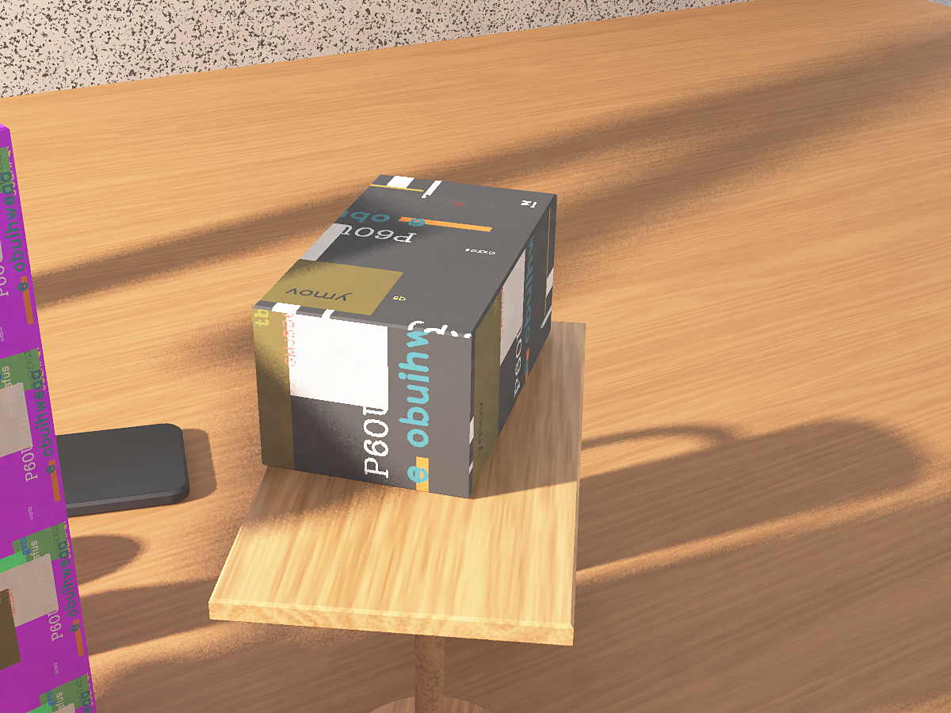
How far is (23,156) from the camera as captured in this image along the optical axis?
3.880 feet

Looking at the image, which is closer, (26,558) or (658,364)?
(26,558)

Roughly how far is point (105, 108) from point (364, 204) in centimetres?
88.2

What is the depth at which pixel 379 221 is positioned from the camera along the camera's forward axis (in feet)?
1.608

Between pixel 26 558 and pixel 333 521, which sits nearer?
pixel 333 521

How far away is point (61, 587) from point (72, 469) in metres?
0.246

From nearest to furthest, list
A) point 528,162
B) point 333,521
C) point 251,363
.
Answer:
point 333,521 → point 251,363 → point 528,162

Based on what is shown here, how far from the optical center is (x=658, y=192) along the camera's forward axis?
1134 millimetres

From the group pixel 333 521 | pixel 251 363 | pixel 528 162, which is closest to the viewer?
pixel 333 521

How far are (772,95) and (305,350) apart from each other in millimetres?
1057

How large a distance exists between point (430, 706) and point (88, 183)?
0.733 m

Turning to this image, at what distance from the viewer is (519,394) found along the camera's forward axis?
49.9cm

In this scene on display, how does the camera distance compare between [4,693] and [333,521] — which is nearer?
[333,521]

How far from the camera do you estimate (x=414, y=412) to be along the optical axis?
0.428 metres

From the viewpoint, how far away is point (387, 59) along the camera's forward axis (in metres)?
1.478

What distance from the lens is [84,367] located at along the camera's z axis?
33.18 inches

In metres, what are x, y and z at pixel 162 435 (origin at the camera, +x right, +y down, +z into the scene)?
(-0.176, 0.044, 0.758)

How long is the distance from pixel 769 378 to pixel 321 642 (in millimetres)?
364

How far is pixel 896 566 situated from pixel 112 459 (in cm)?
41.6

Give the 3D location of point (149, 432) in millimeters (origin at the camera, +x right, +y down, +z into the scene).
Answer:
(-184, 43, 760)

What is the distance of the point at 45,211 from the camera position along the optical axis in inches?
42.12

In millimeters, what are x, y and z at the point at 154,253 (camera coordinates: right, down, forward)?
(-239, -77, 1002)

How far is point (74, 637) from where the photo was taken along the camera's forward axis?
1.648 ft
